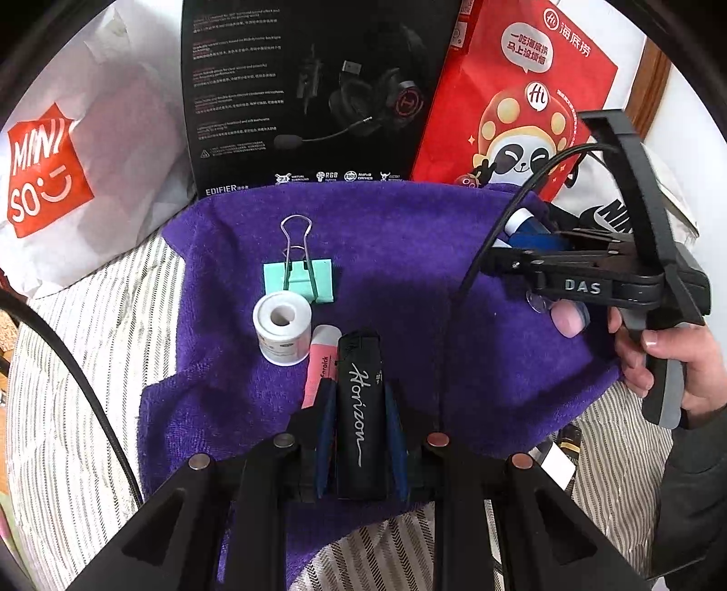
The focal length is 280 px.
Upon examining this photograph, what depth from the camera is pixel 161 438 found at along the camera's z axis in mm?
81

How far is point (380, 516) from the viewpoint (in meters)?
0.112

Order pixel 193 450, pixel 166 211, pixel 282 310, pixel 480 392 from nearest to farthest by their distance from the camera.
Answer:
pixel 193 450 → pixel 282 310 → pixel 480 392 → pixel 166 211

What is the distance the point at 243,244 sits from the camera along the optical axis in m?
0.176

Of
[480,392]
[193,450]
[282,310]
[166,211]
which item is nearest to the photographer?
[193,450]

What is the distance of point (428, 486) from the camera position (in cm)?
6.5

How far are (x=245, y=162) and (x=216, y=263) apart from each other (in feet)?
0.352

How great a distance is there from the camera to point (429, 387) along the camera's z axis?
15.2cm

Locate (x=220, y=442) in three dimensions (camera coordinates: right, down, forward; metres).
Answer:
(-0.057, 0.052, 0.095)

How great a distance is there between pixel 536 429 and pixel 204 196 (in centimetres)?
31.1

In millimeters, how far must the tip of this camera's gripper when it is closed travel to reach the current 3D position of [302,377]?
33

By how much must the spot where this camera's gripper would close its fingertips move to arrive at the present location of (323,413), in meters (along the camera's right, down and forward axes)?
(-0.012, 0.000, -0.038)

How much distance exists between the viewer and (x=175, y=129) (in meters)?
0.149

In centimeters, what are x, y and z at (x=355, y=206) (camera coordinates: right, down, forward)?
(-0.3, -8.5, 20.5)

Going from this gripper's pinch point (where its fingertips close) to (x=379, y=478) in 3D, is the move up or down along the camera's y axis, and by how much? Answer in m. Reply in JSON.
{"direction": "down", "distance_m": 0.030}

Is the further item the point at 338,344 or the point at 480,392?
the point at 480,392

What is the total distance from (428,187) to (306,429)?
21.1 centimetres

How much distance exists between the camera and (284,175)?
0.218 metres

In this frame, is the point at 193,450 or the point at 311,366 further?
the point at 311,366

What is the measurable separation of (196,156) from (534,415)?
12.47 inches

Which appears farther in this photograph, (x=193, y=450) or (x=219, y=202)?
(x=219, y=202)

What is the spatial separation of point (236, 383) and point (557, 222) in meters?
0.403

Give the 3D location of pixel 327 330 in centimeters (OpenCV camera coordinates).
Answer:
(-1.7, 0.8, 15.0)

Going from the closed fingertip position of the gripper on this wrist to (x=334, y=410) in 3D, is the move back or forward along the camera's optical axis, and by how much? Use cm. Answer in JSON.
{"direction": "back", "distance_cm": 2.5}

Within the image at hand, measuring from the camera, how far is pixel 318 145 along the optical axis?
7.99 inches

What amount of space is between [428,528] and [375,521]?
3.0cm

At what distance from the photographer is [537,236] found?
201 millimetres
